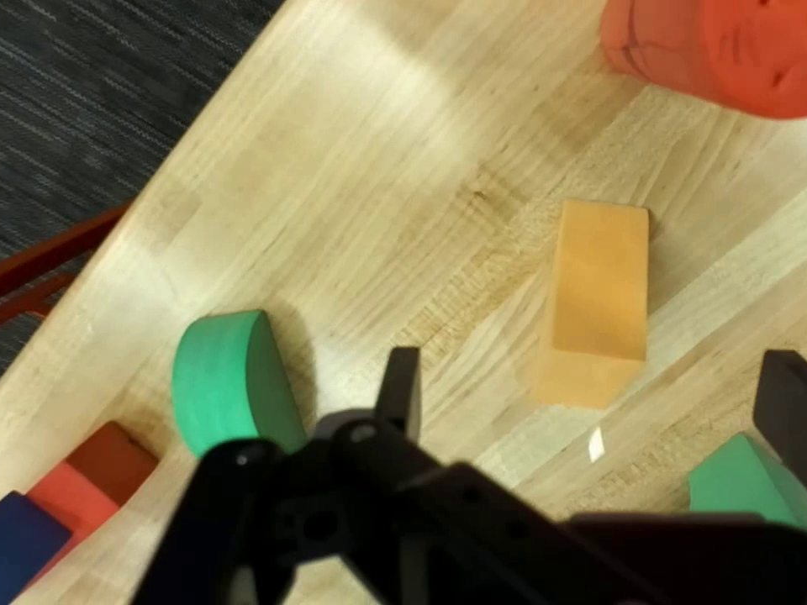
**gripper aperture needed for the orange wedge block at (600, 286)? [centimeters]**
Roughly 4.0 cm.

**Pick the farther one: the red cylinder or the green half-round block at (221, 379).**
The green half-round block, it's more distant.

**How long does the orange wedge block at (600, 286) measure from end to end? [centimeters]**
It measures roughly 9.6 cm.

